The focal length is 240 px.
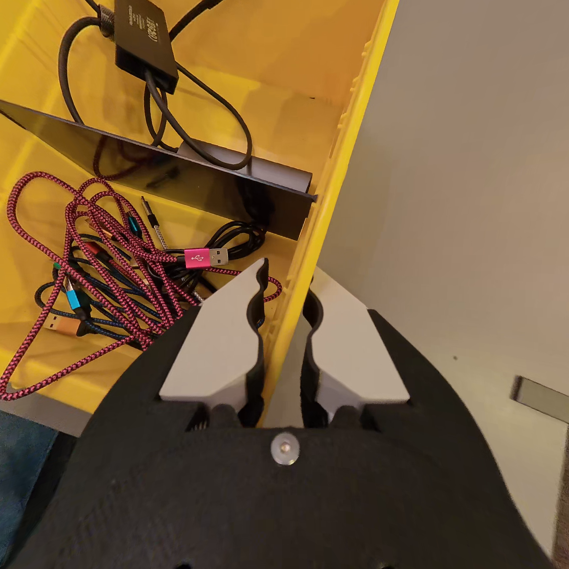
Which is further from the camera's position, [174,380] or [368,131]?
[368,131]

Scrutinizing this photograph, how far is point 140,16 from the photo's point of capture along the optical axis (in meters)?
0.148

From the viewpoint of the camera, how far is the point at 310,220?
0.120 meters

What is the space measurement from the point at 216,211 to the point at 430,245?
0.172 metres

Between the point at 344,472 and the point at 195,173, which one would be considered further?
the point at 195,173

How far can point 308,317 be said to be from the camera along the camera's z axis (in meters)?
0.109

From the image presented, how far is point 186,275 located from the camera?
17.1cm

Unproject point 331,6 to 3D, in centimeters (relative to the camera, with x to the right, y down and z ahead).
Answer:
(2.9, -17.3, 14.9)

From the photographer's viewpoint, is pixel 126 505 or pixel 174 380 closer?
pixel 126 505

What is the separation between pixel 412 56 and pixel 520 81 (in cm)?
9.7

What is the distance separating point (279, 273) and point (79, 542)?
158 millimetres

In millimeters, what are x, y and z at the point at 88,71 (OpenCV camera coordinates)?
(-139, -152, 170)

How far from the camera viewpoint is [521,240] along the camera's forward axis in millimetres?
193

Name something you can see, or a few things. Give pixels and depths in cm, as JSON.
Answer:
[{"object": "grey hub", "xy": [277, 172], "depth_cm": 17.7}, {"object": "black hub", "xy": [143, 43], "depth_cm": 14.2}, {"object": "divider", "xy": [215, 191], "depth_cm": 14.8}, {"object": "pink USB plug", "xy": [204, 257], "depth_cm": 15.7}]

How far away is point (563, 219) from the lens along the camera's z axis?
0.636ft

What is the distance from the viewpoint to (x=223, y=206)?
166 millimetres

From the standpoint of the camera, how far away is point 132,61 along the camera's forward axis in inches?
5.41

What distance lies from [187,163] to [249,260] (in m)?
0.079
